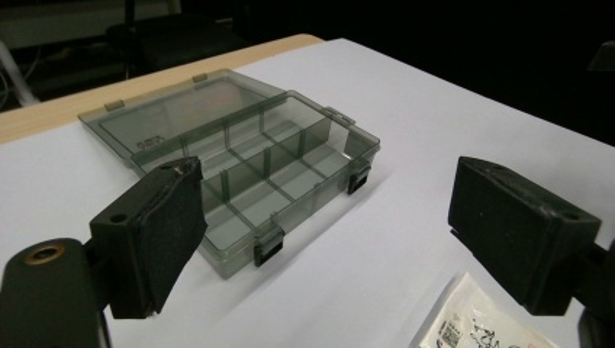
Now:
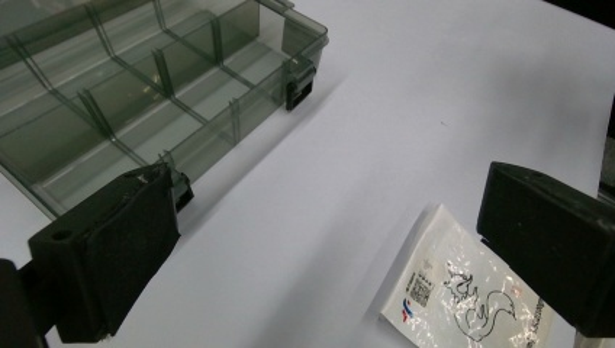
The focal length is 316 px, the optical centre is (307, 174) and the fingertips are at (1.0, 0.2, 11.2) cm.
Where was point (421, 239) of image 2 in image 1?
[450, 297]
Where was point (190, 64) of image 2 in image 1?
[279, 157]
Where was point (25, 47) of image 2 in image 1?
[186, 141]
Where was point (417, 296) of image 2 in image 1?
[447, 340]
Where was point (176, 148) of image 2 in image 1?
[281, 211]
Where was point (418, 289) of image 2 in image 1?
[449, 334]
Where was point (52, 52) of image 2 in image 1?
[197, 144]
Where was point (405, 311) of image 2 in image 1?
out of view
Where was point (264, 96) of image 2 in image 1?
[335, 183]
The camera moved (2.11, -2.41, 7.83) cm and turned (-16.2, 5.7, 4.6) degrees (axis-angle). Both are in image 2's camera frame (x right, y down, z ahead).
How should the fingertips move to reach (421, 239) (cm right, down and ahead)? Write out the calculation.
In image 1: (450, 297)
Lens distortion: small
Corrected for the turn = (450, 297) rotated by (16.2, -5.7, -4.6) degrees = (411, 190)
Shift in y = 190 - 239 = -49 px
Pixels from centre = 190 - 174 = 16 px
Depth = (focal length * move down - pixels from centre * move ahead) / shift = (316 * (-2.41) - 16 * 7.83) / (-49) = (-761.56 - 125.28) / (-49) = -886.84 / (-49) = 18.1 cm
Right of the camera = (x - centre x) * depth / focal length = (421 - 307) * 18.1 / 316 = 6.5 cm
Down from the camera = (y - centre y) * depth / focal length = (239 - 174) * 18.1 / 316 = 3.7 cm
Offset = (right, down, depth) - fingertips = (6.5, 3.7, 18.1) - (1.0, 0.2, 11.2) = (5.5, 3.5, 6.9) cm
Between the fingers? no
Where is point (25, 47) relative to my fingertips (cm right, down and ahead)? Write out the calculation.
In image 1: (186, 141)
Lens distortion: small
Corrected for the turn = (186, 141) rotated by (16.2, -5.7, -4.6) degrees = (132, 54)
Shift in x = 132 - 25 = 107 px
Pixels from centre = 132 - 307 = -175 px
Depth = (focal length * move right - pixels from centre * move ahead) / shift = (316 * 2.11 - (-175) * 7.83) / 107 = (666.76 - (-1370.25)) / 107 = 2037.01 / 107 = 19.0 cm
Right of the camera ~ -17.1 cm
Down from the camera ~ -7.8 cm
Offset = (right, down, depth) - fingertips = (-17.1, -7.8, 19.0) - (1.0, 0.2, 11.2) = (-18.1, -8.0, 7.8) cm
Between the fingers? no
